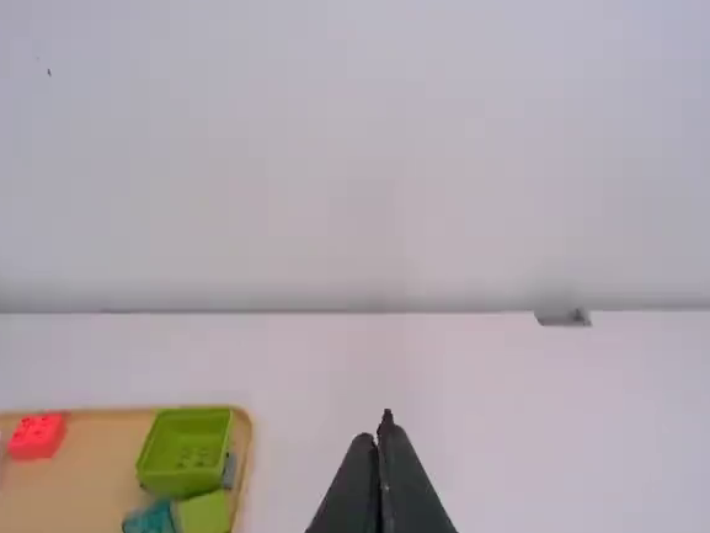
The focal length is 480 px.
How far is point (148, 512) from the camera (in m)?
0.35
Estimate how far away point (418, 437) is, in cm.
44.5
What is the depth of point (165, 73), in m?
0.48
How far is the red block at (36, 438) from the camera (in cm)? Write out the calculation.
Actual size ≈ 3.9 cm
Opposite edges: (35, 415), (38, 460)
Size in pixels = √((38 − 35)² + (460 − 415)²) = 45 px
Distance from the camera = focal length × actual size ÷ size in pixels = 480 × 3.9 ÷ 45 = 41.6 cm
